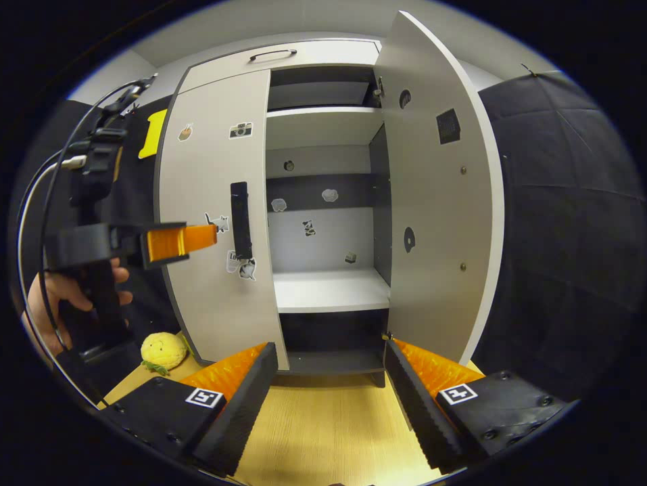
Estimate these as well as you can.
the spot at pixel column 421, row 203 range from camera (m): 0.245
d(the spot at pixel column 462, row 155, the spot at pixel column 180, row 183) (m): 0.368
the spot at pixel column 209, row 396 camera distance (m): 0.061
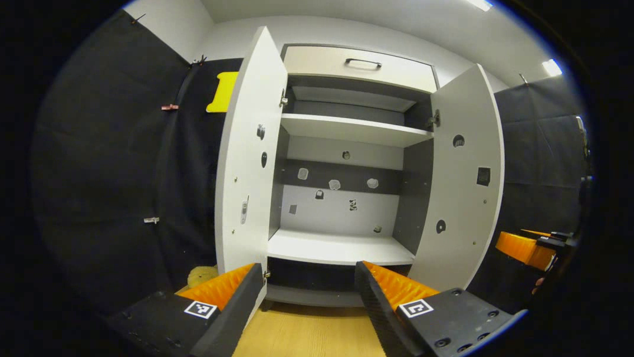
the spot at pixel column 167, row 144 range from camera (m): 0.783
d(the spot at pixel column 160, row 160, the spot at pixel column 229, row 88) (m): 0.594
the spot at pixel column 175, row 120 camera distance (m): 0.799
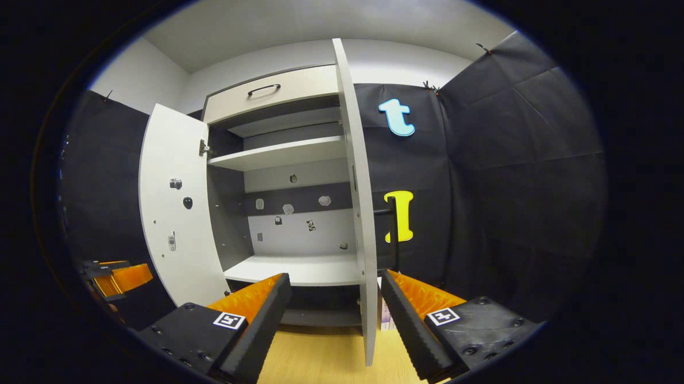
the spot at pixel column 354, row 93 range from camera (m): 0.204
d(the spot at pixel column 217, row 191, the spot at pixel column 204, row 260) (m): 0.278
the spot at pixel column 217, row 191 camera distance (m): 0.546
